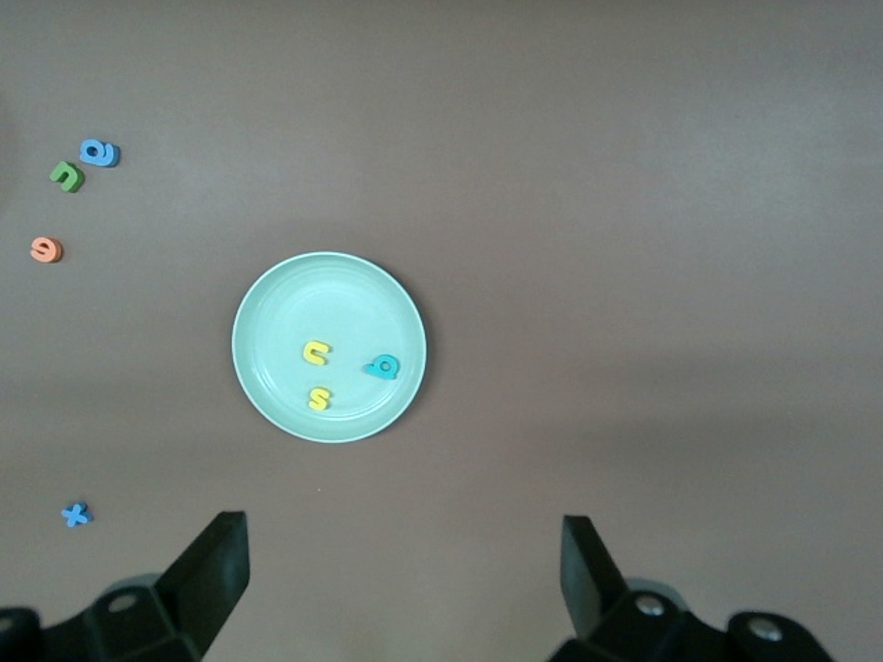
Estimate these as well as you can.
(1) Is the blue plate at x=338, y=393 on the left or right of the gripper as seen in the photo?
[A] left
[B] right
Solution: [A] left
(2) How far should the end effector advance along its axis to be level with the blue plate at x=338, y=393?
[A] 0.196 meters
[B] 0.406 meters
Solution: [B] 0.406 meters
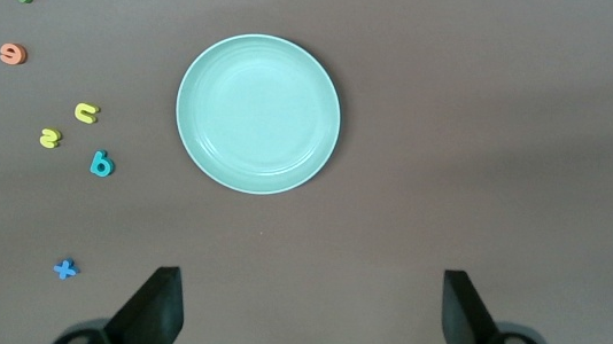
(3) Is the blue plate at x=257, y=100 on the left or right of the gripper as seen in the photo?
[A] right
[B] left
Solution: [B] left
(4) How far should the end effector advance along its axis to be level with the blue plate at x=257, y=100?
[A] 0.197 meters
[B] 0.098 meters
[C] 0.803 meters
[D] 0.398 meters
Solution: [D] 0.398 meters
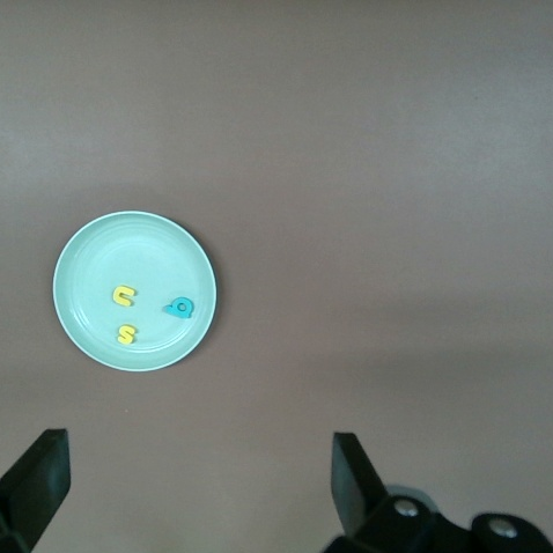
(5) Is the blue plate at x=140, y=326 on the left or right of the gripper as seen in the photo?
[A] right
[B] left
Solution: [B] left
(6) How far should the end effector advance along its axis to be level with the blue plate at x=140, y=326?
[A] 0.406 meters
[B] 0.707 meters
Solution: [A] 0.406 meters
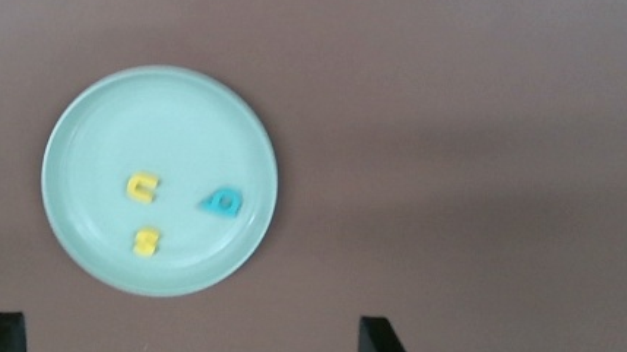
(7) Is the green plate at x=170, y=124 on the left or right of the gripper as seen in the photo?
[A] left
[B] right
Solution: [A] left
(8) How far should the end effector advance along its axis to be level with the green plate at x=170, y=124?
[A] 0.697 meters
[B] 0.332 meters
[C] 0.158 meters
Solution: [B] 0.332 meters
